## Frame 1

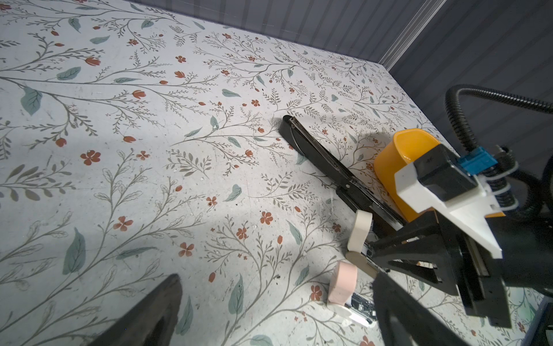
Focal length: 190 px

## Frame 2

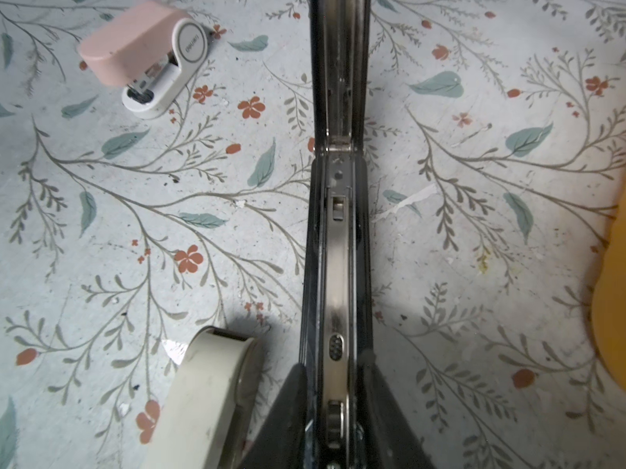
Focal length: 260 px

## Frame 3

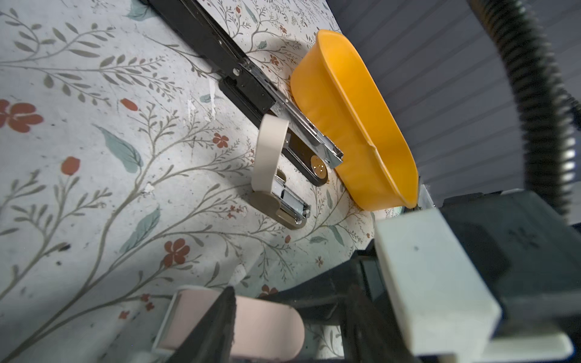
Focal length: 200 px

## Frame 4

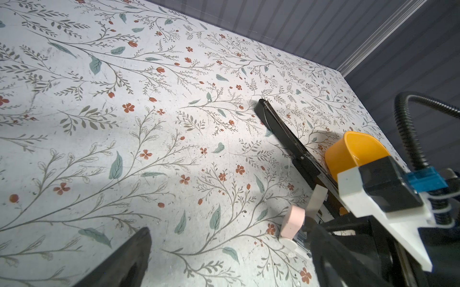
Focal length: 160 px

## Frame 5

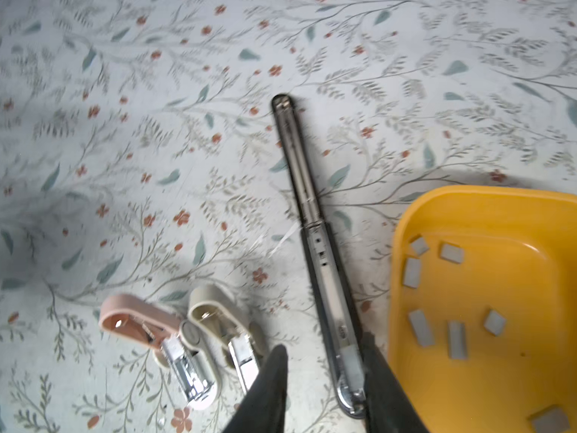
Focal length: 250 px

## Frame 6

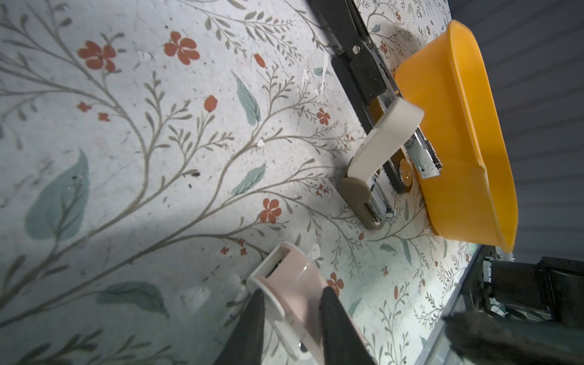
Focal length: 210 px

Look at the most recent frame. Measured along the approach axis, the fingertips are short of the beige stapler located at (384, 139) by 51 millimeters.
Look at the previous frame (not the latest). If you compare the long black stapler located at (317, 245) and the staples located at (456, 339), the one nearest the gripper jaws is the long black stapler.
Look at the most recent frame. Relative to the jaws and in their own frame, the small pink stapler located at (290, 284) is 0 millimeters to the right, 6 millimeters up and 3 millimeters forward.
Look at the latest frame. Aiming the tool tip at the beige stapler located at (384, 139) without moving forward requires 53 millimeters to the right and 56 millimeters up.
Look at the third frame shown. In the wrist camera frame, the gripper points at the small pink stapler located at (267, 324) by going down.
